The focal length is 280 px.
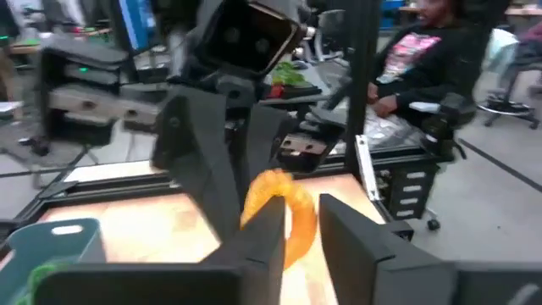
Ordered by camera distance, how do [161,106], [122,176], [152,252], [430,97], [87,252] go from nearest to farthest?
[161,106] < [87,252] < [152,252] < [122,176] < [430,97]

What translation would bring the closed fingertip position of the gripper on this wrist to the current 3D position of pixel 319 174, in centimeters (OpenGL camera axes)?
(10.6, -2.8, -57.6)

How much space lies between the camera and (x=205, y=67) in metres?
0.17

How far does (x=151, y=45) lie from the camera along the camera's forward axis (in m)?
0.98

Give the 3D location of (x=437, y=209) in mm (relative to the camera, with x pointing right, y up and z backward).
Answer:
(1076, -357, -1785)

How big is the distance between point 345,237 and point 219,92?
12.7cm

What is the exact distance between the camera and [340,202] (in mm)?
95

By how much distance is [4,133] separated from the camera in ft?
6.90

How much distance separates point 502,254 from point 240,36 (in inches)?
74.68

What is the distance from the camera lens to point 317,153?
219 mm

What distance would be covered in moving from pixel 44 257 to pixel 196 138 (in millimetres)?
519

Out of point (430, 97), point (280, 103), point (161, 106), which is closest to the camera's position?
point (161, 106)

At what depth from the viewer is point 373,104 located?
1.39 metres

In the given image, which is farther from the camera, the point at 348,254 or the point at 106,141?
the point at 106,141

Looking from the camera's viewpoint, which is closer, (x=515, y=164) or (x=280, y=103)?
(x=280, y=103)

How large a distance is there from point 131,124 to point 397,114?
4.559ft

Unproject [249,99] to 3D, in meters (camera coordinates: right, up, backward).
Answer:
(-0.015, 0.036, -0.178)

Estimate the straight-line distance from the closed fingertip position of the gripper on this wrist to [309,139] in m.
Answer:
0.10

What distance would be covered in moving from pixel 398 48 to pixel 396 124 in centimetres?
42.1

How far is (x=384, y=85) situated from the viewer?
4.582 ft

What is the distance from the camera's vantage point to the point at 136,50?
0.91 m

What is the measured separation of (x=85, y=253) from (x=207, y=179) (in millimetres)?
383

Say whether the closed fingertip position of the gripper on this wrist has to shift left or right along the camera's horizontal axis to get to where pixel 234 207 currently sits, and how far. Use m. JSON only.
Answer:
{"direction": "left", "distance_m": 0.028}

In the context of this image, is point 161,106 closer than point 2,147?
Yes

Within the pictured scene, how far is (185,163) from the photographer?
0.522 feet

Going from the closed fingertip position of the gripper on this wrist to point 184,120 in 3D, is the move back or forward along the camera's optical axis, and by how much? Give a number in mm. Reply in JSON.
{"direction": "forward", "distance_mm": 37}

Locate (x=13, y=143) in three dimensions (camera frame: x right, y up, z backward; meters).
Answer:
(-1.970, 0.088, -2.063)
